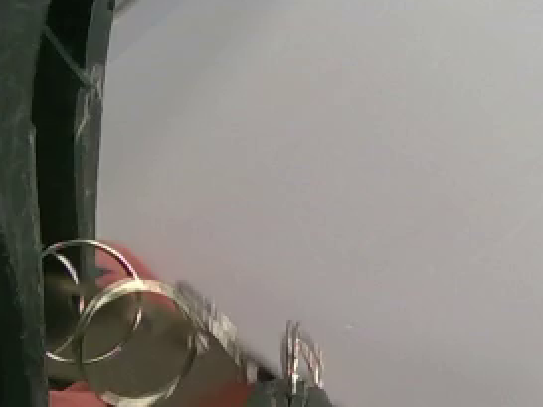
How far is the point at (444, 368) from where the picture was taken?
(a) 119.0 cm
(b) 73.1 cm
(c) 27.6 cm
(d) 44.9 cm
b
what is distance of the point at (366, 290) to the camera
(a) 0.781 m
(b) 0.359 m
a
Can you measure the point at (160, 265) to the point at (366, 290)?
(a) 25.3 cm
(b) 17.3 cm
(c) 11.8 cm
a
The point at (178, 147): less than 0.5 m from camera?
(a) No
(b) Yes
a
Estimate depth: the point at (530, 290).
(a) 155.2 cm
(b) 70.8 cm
b
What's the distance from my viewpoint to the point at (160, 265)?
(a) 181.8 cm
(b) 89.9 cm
b
